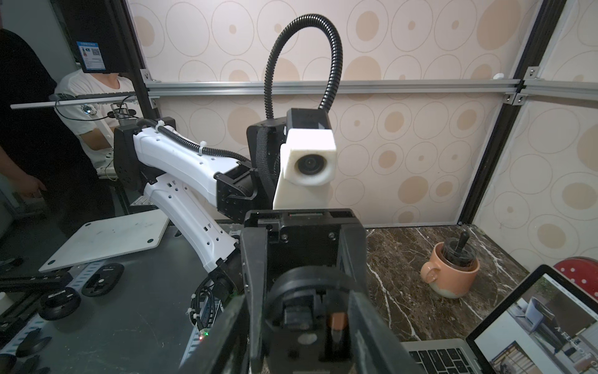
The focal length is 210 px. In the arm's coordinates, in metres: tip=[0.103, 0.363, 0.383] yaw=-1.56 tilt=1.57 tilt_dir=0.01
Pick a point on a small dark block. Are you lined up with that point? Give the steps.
Small dark block: pixel (296, 315)
Spot straight below the gripper: (298, 319)
Gap right in the image ≈ -0.001 m
Gap up in the image ≈ 0.001 m
Image right, in the arm's axes = (cos(yaw), sin(yaw)) = (cos(-1.56), sin(-1.56)) = (0.011, -1.000)
Image up, in the arm's axes = (-sin(yaw), cos(yaw)) = (1.000, 0.011)
Move = gap right × image right + gap up × image up = -0.001 × (0.011, -1.000) + 0.001 × (1.000, 0.011) = (0.001, 0.001) m
Target = tip + move = (0.103, 0.363) + (0.001, 0.001) = (0.104, 0.364) m
Length of the move = √(0.001² + 0.001²) = 0.001 m
Lined up (within 0.02 m)? 0.001 < 0.02, so yes
